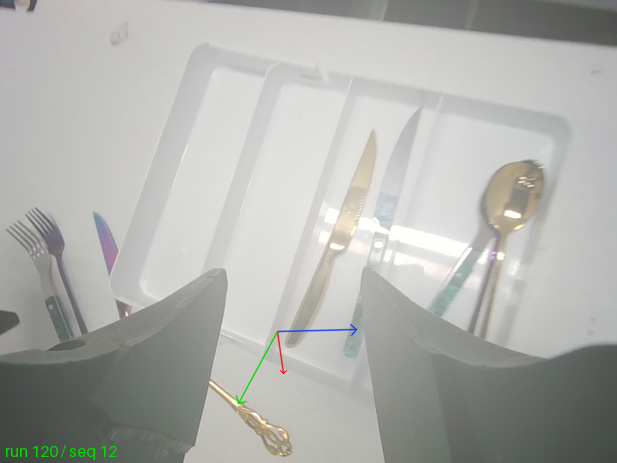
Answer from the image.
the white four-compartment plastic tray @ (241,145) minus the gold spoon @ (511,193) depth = 3.8 inches
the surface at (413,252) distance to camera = 13.2 inches
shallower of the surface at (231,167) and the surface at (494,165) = The surface at (494,165)
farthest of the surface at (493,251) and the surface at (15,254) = The surface at (15,254)
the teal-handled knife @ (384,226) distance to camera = 13.5 inches
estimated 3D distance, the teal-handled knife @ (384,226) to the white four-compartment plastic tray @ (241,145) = 6.7 inches
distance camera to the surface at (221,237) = 14.9 inches
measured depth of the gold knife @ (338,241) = 13.8 inches
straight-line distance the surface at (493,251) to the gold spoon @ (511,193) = 2.0 inches
